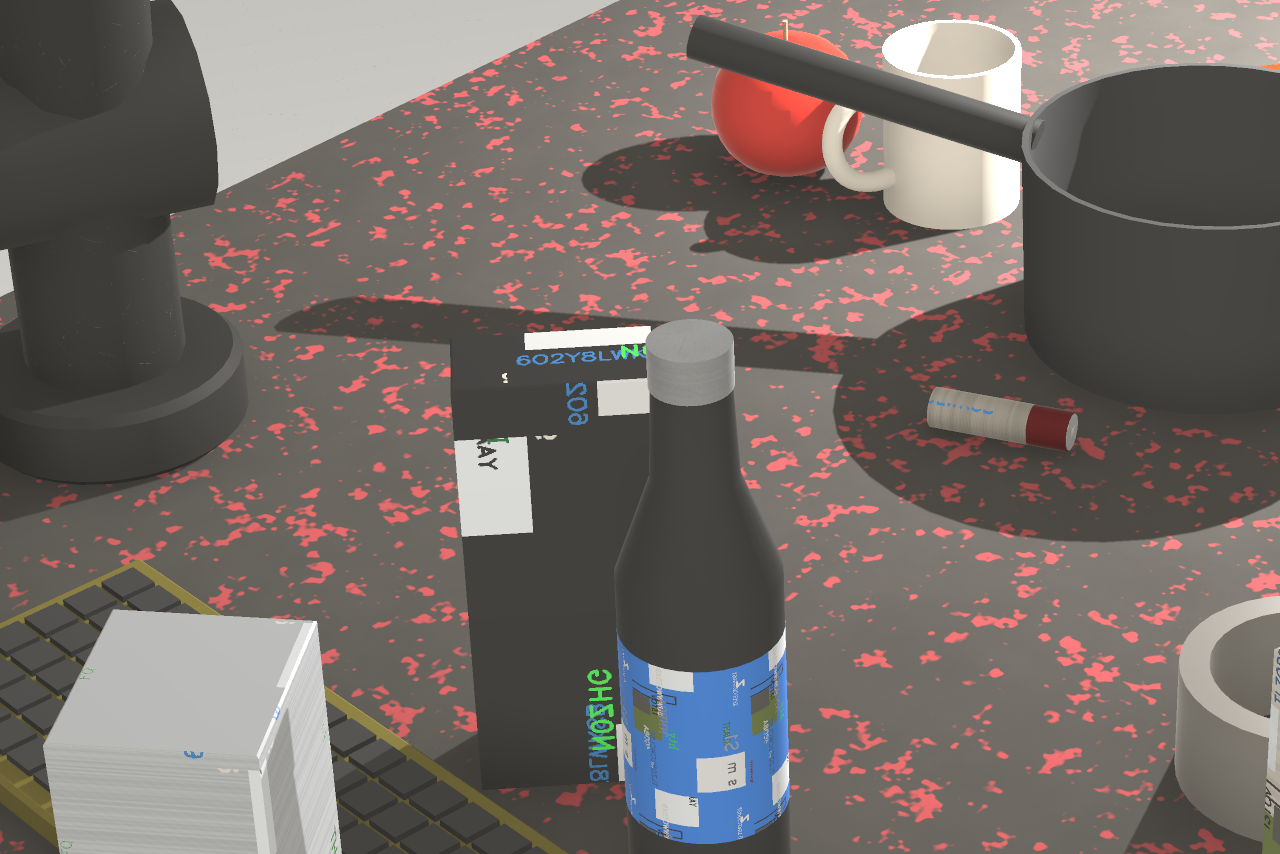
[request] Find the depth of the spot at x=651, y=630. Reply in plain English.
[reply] Depth: 1.24 meters.
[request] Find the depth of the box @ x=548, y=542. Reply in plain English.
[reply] Depth: 1.33 meters.
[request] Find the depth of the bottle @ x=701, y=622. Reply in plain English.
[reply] Depth: 1.23 meters.
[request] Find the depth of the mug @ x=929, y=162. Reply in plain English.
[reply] Depth: 1.75 meters.
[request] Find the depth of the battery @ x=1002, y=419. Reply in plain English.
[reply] Depth: 1.58 meters.
